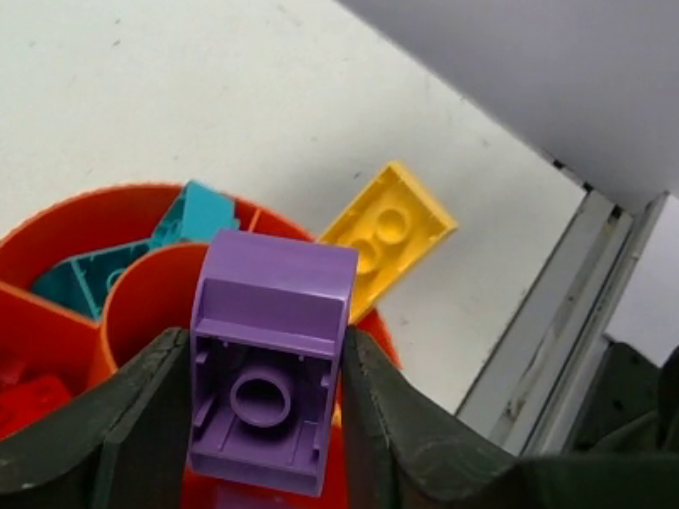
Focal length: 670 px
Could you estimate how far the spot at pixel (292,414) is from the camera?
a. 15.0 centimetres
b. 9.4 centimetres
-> a
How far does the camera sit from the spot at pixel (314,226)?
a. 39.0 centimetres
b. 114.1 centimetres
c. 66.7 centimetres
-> a
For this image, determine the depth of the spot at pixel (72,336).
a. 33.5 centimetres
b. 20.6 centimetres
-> b
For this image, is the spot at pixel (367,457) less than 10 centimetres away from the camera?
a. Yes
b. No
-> a
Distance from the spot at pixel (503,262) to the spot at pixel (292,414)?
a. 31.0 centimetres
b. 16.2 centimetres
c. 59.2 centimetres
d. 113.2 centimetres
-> a
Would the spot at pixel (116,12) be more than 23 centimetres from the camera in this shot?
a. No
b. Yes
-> b
